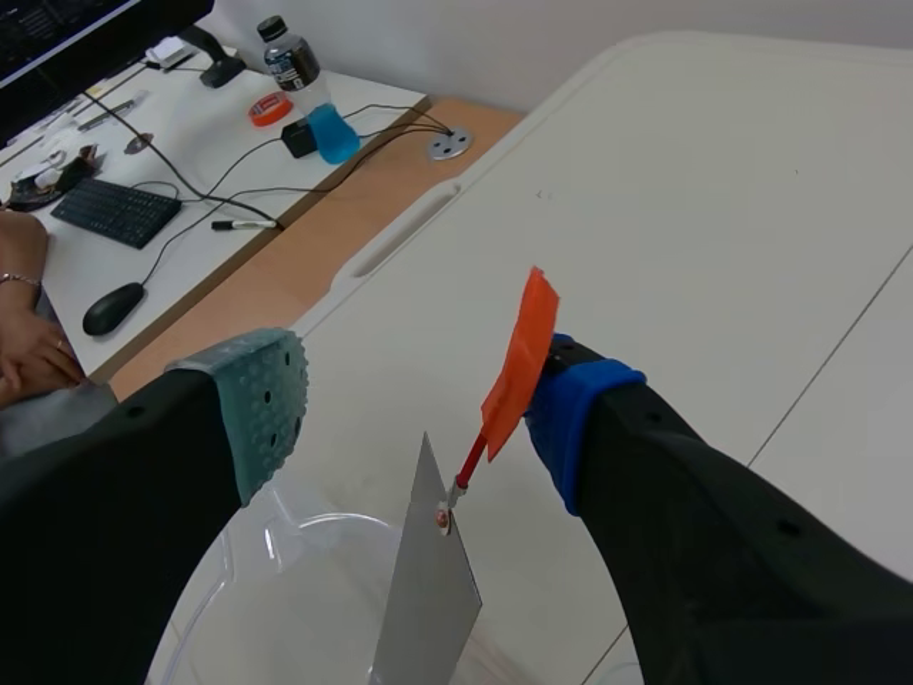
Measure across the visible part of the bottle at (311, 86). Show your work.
Real size ≈ 6.0 cm
Edges: (290, 99), (324, 79)
Size in pixels = √((324 − 290)² + (99 − 79)²) = 39 px
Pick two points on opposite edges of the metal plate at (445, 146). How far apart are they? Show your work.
Real size ≈ 7.1 cm
Edges: (428, 154), (471, 134)
Size in pixels = √((471 − 428)² + (154 − 134)²) = 47 px
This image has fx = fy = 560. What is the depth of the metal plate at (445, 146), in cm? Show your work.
Distance from the camera = focal length × real size ÷ size in pixels = 560 × 7.1 ÷ 47 = 84.6 cm
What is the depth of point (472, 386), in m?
0.303
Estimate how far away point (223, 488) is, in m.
0.113
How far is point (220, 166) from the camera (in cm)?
102.9
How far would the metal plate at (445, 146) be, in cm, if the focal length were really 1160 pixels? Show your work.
Distance from the camera = focal length × real size ÷ size in pixels = 1160 × 7.1 ÷ 47 = 175.2 cm
